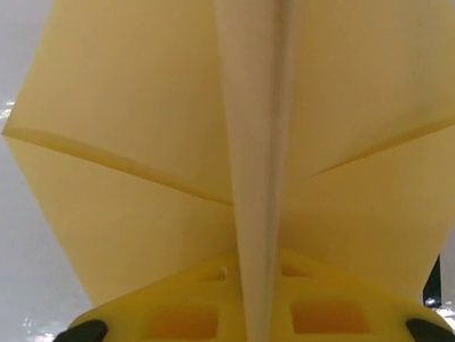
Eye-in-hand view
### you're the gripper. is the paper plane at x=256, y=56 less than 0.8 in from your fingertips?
nope

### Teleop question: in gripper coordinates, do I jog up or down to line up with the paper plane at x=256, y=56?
up

